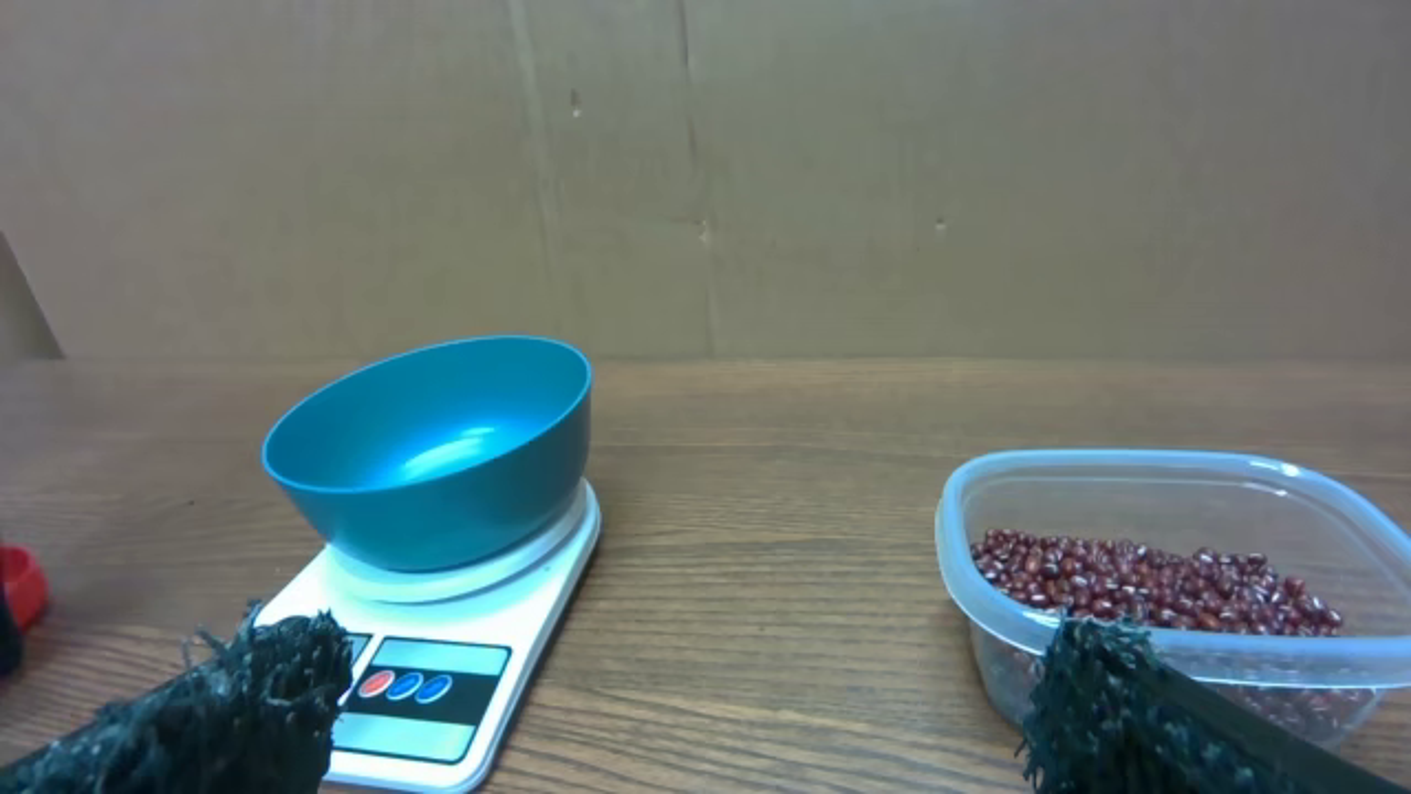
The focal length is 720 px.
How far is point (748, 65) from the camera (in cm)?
54.6
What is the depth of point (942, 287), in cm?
58.0
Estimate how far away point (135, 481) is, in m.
0.554
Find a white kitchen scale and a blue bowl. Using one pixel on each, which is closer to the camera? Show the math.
White kitchen scale: at (448, 627), depth ≈ 33.7 cm
Blue bowl: at (428, 455), depth ≈ 43.9 cm
Depths: 33.7 < 43.9
Closer: white kitchen scale
